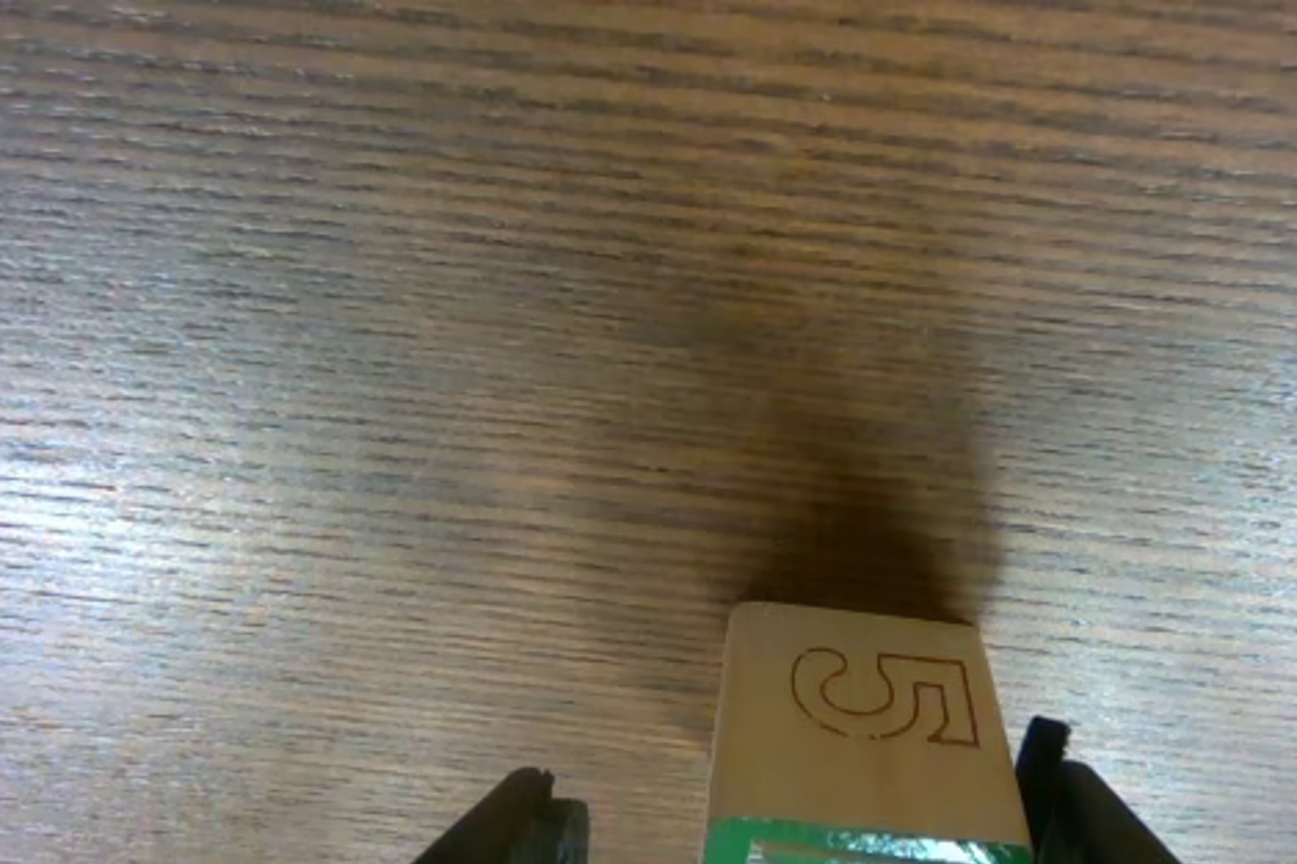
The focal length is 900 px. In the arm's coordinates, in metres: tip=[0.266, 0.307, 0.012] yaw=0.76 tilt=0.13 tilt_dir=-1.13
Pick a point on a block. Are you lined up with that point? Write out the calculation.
Block: pixel (865, 851)
Going straight down, the gripper lands at: (741, 823)
Offset right in the picture: about 0.011 m
Offset up in the picture: about 0.012 m, ignoring height (the point only appears below the landing spot because of the viewpoint)
Picture right, in the arm's axes = (cos(yaw), sin(yaw)) = (cos(0.76), sin(0.76)) = (0.725, 0.689)
Picture up, in the arm's axes = (-sin(yaw), cos(yaw)) = (-0.689, 0.725)
Move = offset right * picture right + offset up * picture up = 0.011 * (0.725, 0.689) + 0.012 * (-0.689, 0.725) = (0.000, 0.016) m
Goal = tip + move = (0.266, 0.307) + (0.000, 0.016) = (0.266, 0.323) m
Distance to move = sqrt(0.000^2 + 0.016^2) = 0.016 m
Lined up (within 0.02 m)? 0.016 < 0.02, so yes
